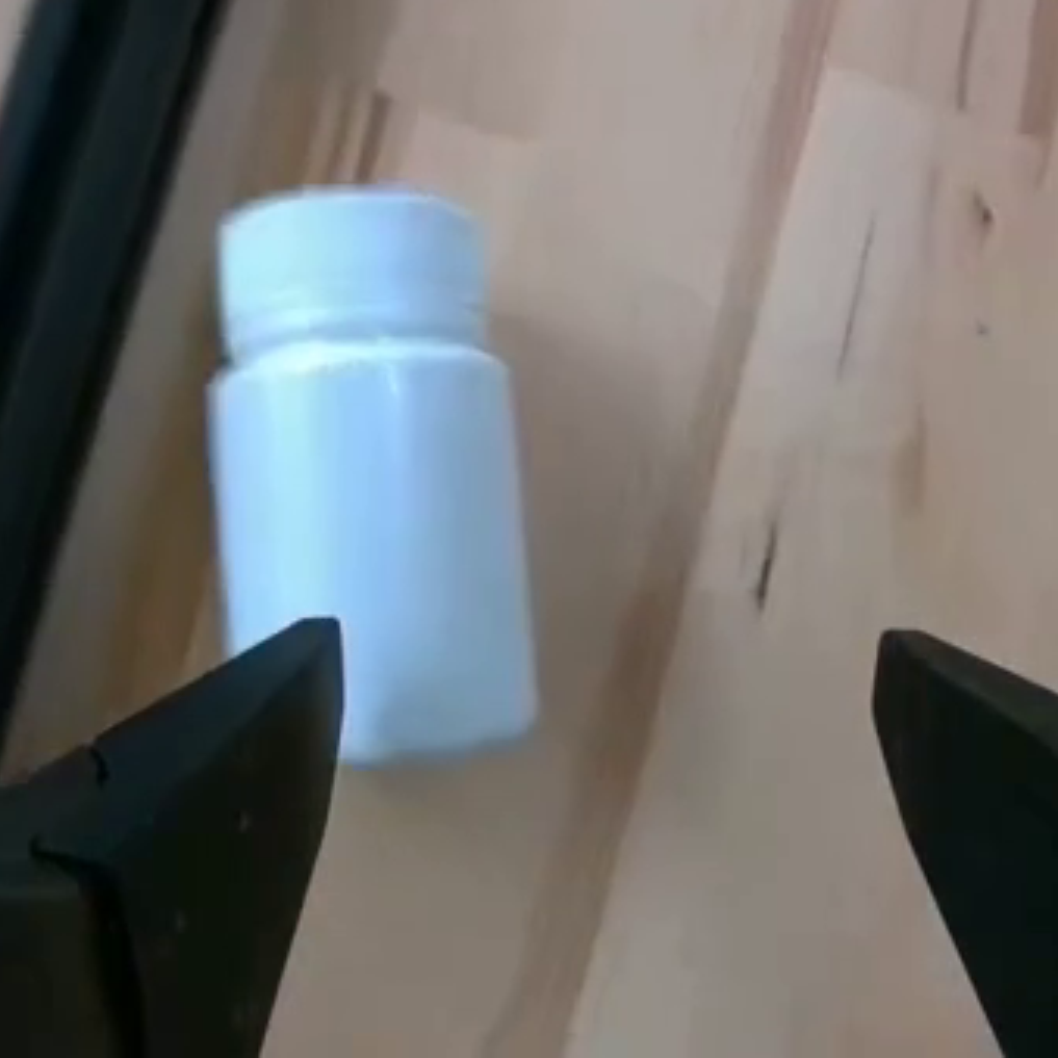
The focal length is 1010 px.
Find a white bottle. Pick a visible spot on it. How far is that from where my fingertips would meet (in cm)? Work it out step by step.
Where the fingertips would meet: at (629, 684), depth ~ 11.0 cm
White bottle: at (363, 469), depth ~ 12.5 cm
Ahead = object depth - fingertip depth = 12.5 - 11.0 = 1.5 cm
Right of the fingertips ~ -3.1 cm
Down from the fingertips ~ -2.4 cm
Straight-line distance = sqrt(ahead**2 + right**2 + down**2) = sqrt(1.5**2 + (-3.1)**2 + (-2.4)**2) = 4.2 cm
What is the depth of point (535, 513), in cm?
16.1
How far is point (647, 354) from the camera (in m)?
0.16
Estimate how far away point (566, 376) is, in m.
0.16
